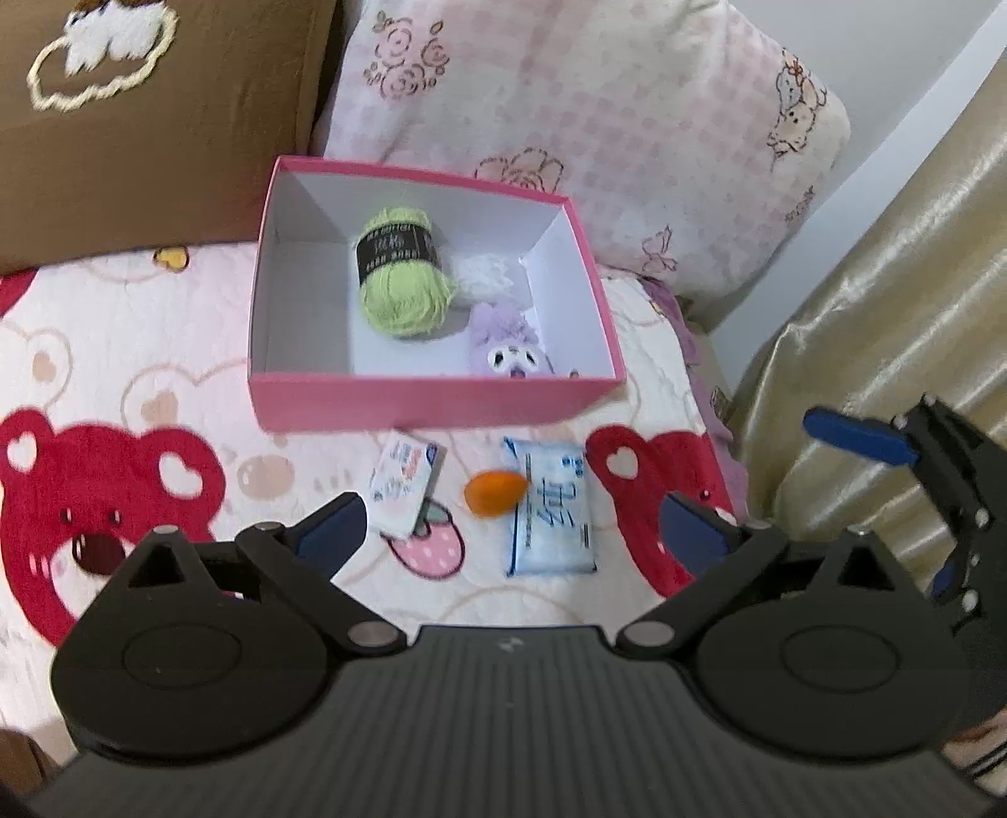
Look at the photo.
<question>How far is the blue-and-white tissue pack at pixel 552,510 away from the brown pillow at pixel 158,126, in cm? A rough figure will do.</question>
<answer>48 cm</answer>
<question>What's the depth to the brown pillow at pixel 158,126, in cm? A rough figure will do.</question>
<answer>25 cm</answer>
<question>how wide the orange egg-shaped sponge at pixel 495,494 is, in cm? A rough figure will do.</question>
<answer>5 cm</answer>
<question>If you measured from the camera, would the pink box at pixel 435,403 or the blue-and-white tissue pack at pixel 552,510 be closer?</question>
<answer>the pink box</answer>
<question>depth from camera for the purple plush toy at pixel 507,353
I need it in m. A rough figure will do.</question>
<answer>0.43 m</answer>
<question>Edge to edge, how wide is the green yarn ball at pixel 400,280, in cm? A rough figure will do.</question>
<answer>7 cm</answer>
